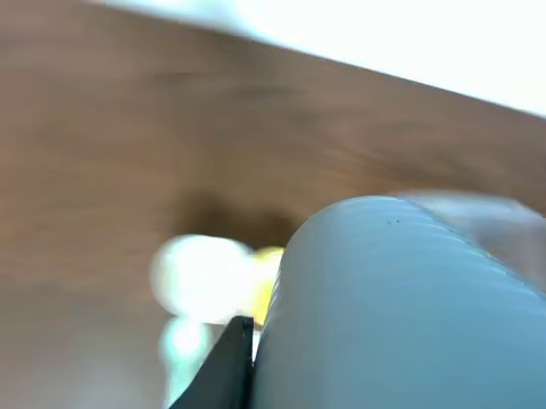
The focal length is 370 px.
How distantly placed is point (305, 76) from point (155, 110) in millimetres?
206

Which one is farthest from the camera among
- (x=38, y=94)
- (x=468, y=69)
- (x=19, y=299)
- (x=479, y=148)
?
(x=479, y=148)

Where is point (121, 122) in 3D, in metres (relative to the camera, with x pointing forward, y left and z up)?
(0.421, 0.177, 0.096)

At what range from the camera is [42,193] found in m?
0.381

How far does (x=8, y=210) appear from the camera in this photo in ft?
1.209

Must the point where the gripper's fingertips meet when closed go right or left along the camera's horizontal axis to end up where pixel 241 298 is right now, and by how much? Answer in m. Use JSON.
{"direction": "left", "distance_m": 0.024}

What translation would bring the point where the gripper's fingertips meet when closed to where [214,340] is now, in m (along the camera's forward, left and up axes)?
(0.303, 0.058, -0.114)

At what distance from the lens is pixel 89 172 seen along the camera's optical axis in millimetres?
399

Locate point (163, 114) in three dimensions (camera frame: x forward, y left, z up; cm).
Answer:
(43.7, 13.2, 10.8)

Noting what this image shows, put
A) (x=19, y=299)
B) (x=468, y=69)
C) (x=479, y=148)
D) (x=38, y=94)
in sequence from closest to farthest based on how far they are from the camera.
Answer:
(x=19, y=299)
(x=38, y=94)
(x=468, y=69)
(x=479, y=148)

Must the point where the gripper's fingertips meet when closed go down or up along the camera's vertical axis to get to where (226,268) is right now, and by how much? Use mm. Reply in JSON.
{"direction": "down", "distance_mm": 27}

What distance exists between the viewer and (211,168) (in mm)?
439

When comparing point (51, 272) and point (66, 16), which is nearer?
point (51, 272)

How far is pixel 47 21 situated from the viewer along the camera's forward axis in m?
0.420

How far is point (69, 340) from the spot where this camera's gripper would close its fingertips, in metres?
0.348

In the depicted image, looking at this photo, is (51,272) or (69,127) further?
(69,127)

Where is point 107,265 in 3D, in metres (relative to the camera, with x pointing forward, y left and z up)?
(0.385, 0.177, -0.065)

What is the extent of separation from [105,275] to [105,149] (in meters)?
0.141

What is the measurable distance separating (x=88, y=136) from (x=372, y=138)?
361 millimetres

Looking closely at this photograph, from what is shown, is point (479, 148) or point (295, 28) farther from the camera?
point (479, 148)

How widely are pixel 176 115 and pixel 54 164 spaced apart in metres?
0.148

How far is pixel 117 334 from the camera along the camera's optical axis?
37.5cm

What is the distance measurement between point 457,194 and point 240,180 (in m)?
0.312

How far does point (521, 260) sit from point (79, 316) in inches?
19.75

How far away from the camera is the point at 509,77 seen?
52.8 centimetres

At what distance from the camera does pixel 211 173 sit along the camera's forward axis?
0.438m

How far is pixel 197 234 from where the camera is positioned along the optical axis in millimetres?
419
